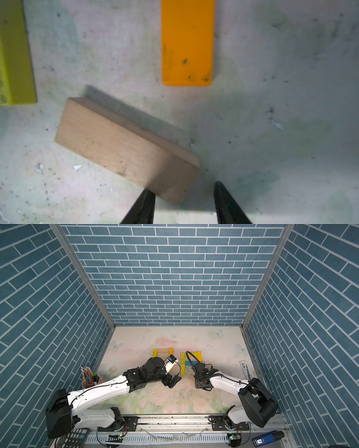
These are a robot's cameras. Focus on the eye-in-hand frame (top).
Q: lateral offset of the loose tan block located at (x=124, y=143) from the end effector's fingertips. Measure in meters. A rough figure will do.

It's 0.04 m to the left.

